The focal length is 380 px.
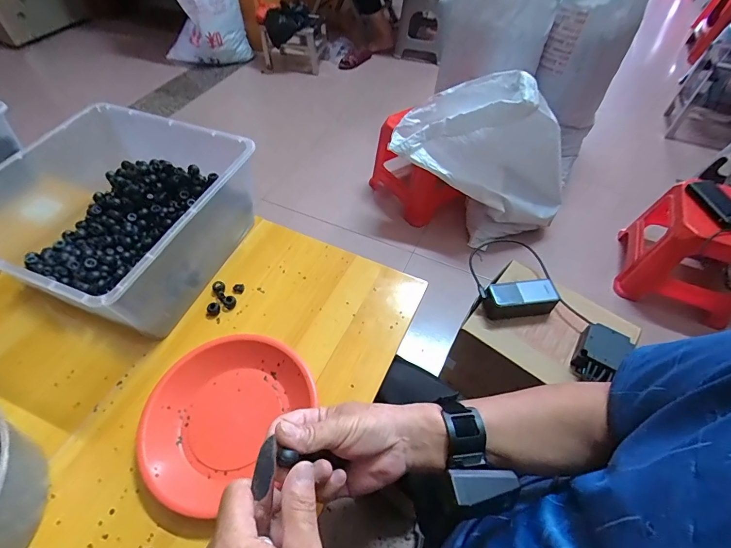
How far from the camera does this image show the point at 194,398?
0.47 meters

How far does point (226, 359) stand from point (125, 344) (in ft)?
0.47

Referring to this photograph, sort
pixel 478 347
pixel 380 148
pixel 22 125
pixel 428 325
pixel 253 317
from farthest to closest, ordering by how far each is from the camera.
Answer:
pixel 22 125 > pixel 380 148 > pixel 428 325 > pixel 478 347 > pixel 253 317

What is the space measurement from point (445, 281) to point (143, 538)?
3.053 ft

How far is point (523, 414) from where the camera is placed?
1.208 feet

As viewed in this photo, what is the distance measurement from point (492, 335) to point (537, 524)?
1.357 ft

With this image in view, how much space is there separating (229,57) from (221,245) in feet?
4.83

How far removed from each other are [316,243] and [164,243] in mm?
234

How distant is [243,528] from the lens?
25.0 centimetres

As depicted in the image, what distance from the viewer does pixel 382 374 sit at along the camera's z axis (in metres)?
0.50

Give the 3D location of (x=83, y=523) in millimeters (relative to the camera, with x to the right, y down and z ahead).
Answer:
(-292, 259, 393)

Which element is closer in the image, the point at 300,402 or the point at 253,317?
the point at 300,402

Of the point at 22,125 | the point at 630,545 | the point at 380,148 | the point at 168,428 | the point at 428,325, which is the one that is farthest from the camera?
the point at 22,125

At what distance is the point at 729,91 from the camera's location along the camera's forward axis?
53.58 inches

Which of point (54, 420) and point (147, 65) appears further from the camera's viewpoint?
point (147, 65)

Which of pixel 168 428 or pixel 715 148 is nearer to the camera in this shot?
pixel 168 428

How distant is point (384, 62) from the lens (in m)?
1.65

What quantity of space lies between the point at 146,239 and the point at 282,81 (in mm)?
1249

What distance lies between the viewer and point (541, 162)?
3.501 ft

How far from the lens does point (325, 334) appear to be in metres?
0.52

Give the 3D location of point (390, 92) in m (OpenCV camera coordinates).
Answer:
(0.107, -0.781, 1.632)

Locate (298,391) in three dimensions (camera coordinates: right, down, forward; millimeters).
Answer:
(-82, 143, 462)

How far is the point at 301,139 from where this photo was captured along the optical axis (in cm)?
161.3
